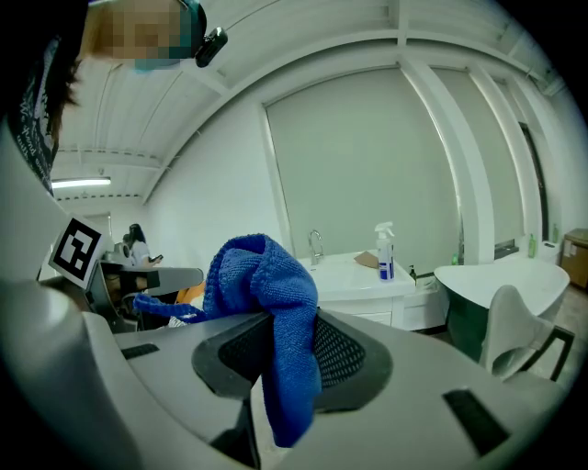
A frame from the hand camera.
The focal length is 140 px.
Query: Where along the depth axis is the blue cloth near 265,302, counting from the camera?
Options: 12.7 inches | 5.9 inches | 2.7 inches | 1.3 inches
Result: 2.7 inches
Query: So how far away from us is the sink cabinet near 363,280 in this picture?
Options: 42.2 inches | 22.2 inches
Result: 22.2 inches
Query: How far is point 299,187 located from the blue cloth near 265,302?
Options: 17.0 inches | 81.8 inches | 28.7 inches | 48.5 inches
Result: 48.5 inches
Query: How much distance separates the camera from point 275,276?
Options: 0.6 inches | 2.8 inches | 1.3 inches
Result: 2.8 inches
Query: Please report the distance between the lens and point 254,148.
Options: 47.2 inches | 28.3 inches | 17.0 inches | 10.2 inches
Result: 47.2 inches
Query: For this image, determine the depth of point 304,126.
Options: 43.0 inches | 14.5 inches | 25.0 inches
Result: 43.0 inches
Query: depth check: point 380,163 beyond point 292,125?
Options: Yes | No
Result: No
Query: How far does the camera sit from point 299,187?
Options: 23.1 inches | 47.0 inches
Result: 47.0 inches
